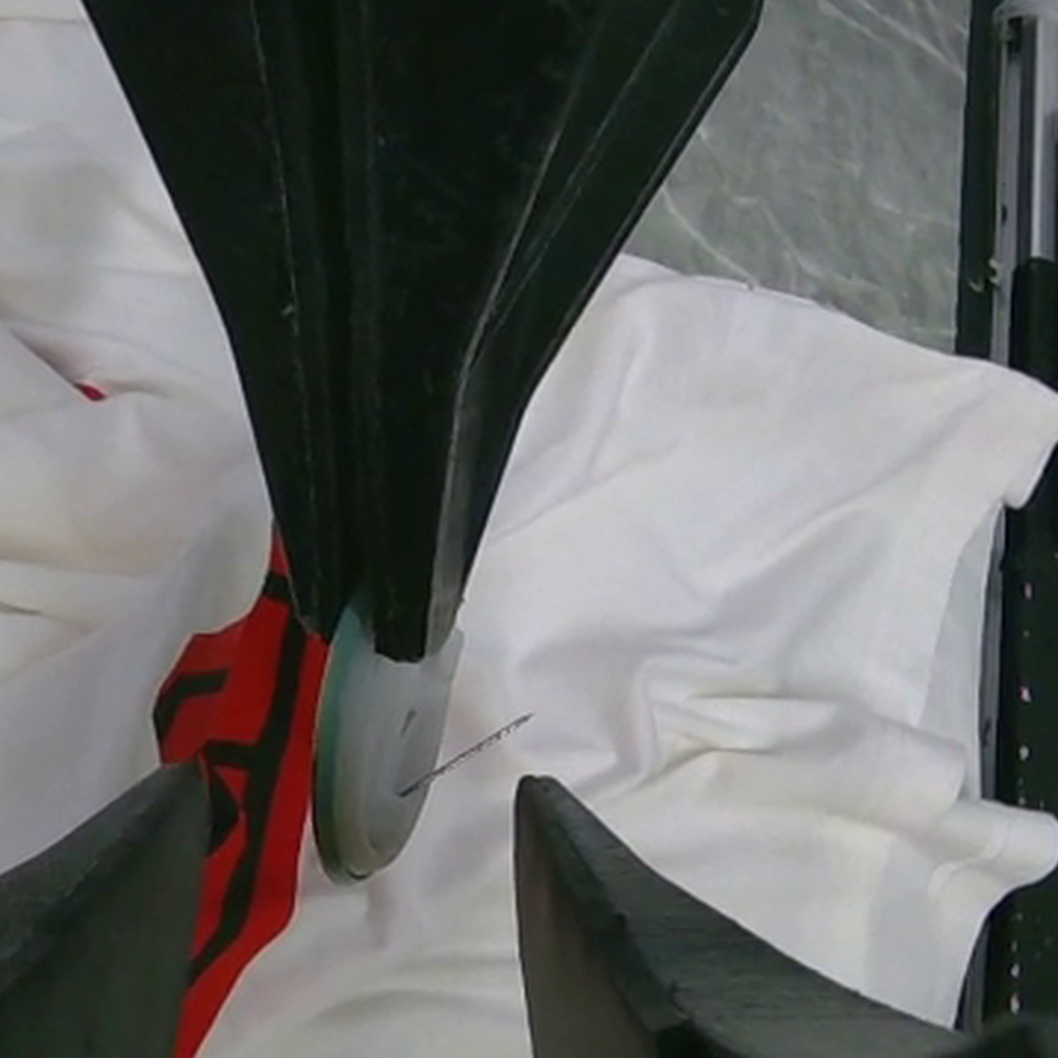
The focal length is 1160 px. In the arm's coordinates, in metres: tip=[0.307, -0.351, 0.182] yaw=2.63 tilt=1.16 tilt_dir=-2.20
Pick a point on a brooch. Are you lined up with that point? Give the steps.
Brooch: at (372, 747)
Where the gripper would land if it went straight down: (357, 801)
Gap right in the image ≈ -0.004 m
Gap up in the image ≈ 0.003 m
Image right, in the arm's axes = (cos(yaw), sin(yaw)) = (cos(2.63), sin(2.63)) = (-0.872, 0.490)
Image up, in the arm's axes = (-sin(yaw), cos(yaw)) = (-0.490, -0.872)
Move = gap right × image right + gap up × image up = -0.004 × (-0.872, 0.490) + 0.003 × (-0.490, -0.872) = (0.002, -0.005) m
Goal = tip + move = (0.307, -0.351) + (0.002, -0.005) = (0.309, -0.356) m
Distance to move = √(0.002² + (-0.005)²) = 0.005 m
Lined up (within 0.02 m)? 0.005 < 0.02, so yes
